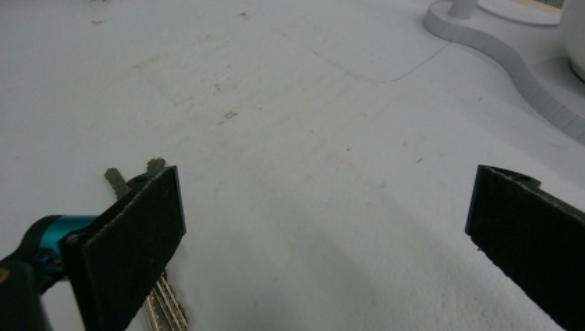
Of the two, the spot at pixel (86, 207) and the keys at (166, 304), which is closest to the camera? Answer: The keys at (166, 304)
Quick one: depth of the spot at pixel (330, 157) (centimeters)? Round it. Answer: 19 cm
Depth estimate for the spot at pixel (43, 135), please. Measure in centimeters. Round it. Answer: 19 cm
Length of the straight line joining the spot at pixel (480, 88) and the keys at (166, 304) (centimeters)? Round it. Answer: 26 cm
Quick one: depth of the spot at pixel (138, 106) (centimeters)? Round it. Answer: 21 cm
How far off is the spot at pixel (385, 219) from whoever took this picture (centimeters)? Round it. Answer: 16 cm
